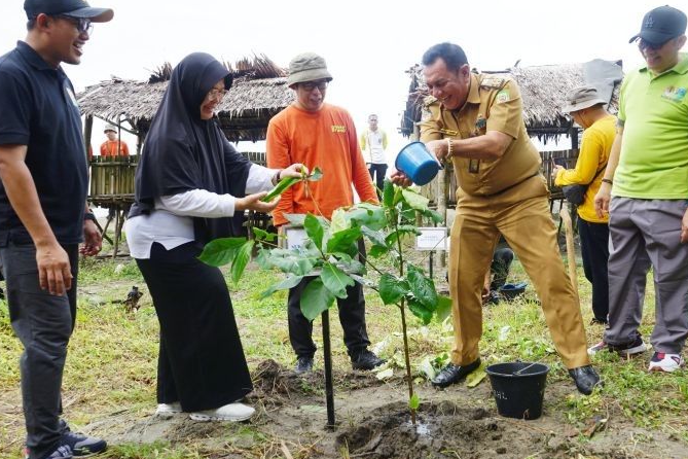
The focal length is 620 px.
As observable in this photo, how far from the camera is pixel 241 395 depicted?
10.8ft

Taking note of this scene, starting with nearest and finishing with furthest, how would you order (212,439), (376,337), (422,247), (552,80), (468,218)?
(212,439)
(468,218)
(376,337)
(422,247)
(552,80)

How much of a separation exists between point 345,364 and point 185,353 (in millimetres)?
1536

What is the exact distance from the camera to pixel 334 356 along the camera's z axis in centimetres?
462

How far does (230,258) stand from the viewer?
2.73 meters

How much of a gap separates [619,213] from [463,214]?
1011mm

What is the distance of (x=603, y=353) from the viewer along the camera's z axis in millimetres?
4007

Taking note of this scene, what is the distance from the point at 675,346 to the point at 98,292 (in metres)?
7.11

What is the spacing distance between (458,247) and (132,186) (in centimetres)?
935

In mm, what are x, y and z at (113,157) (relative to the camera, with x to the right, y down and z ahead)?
(-4297, -1337, 11737)

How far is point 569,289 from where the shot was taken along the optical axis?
132 inches

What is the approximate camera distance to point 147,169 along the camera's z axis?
120 inches

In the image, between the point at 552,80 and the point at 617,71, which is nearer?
the point at 617,71

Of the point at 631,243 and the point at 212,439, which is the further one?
the point at 631,243

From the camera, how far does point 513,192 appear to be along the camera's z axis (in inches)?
136

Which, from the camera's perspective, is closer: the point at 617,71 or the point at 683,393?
the point at 683,393

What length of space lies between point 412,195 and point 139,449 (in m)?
1.73

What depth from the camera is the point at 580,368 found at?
3.38 metres

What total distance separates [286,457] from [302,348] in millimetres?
1443

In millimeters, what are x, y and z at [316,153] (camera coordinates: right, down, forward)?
(-185, -507, 4162)

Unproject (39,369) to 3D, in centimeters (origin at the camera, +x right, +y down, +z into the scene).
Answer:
(-123, 57, 256)

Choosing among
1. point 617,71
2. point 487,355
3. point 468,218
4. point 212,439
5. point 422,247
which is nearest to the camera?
point 212,439

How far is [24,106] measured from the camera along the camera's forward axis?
2.52 metres
